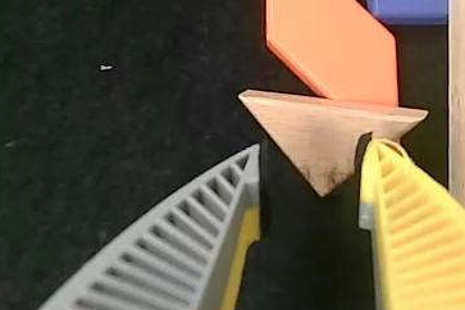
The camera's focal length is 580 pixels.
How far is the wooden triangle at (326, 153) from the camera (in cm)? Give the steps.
Physical size ~ 2.5 cm
Opposite edges: (322, 196), (333, 99)
Apparent size = sqrt((333 - 322)**2 + (196 - 99)**2) = 98 px
Distance from the camera = focal length * physical size / apparent size = 580 * 2.5 / 98 = 14.8 cm
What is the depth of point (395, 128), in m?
0.145
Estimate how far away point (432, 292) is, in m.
0.087
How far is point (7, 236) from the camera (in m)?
0.149
